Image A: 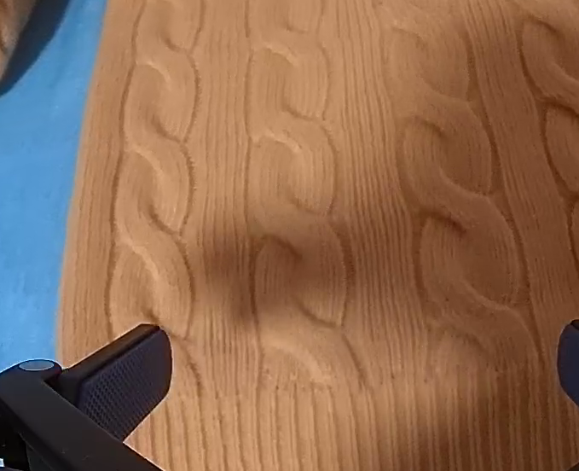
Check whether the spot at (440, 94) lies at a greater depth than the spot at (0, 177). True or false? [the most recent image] false
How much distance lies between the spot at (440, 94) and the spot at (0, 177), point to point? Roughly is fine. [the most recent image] 19 cm
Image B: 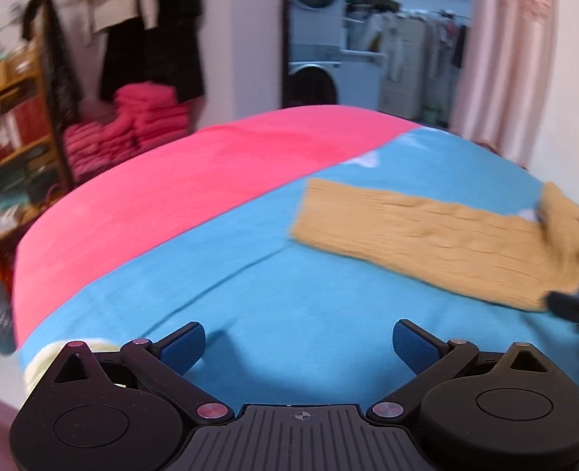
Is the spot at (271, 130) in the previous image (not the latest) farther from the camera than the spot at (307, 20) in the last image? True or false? false
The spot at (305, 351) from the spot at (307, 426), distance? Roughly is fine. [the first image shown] 2 cm
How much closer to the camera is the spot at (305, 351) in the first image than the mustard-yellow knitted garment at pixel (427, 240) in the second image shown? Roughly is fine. 6 cm
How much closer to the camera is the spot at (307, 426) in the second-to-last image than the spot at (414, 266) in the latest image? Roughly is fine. 4 cm
